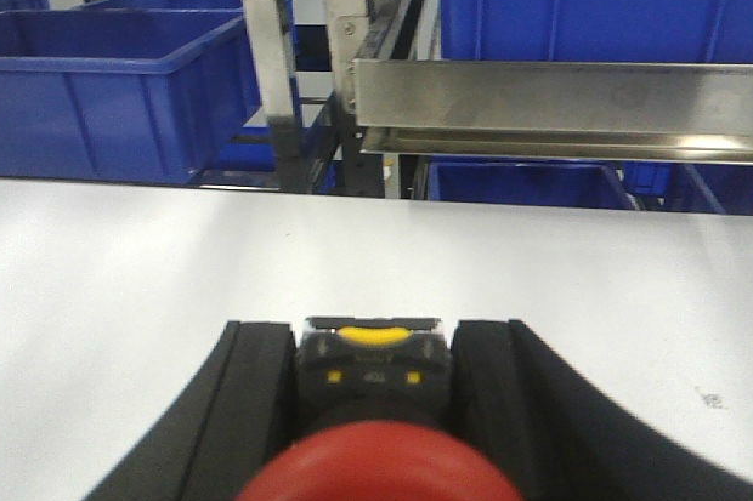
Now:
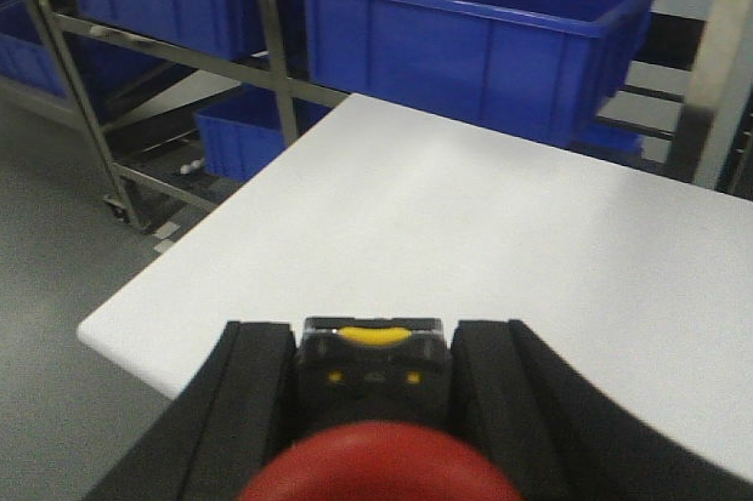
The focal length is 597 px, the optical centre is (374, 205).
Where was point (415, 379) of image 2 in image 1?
moved
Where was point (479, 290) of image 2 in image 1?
[54, 368]
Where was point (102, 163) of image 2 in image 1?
out of view
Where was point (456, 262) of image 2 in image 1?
[33, 344]
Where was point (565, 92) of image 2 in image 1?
[164, 130]
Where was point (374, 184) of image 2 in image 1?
out of view
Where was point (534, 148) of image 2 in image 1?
[138, 193]
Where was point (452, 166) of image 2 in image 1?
[44, 235]
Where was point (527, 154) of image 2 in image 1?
[130, 201]
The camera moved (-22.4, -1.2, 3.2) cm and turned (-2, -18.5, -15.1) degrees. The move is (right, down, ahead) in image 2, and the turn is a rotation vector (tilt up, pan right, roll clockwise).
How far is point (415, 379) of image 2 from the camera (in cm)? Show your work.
Match in image 1: it moved, so can't triangulate
Depth by eye ≈ 10.2 cm
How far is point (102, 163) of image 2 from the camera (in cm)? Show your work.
Match in image 1: out of view, so can't triangulate
Depth by eye ≈ 163.9 cm
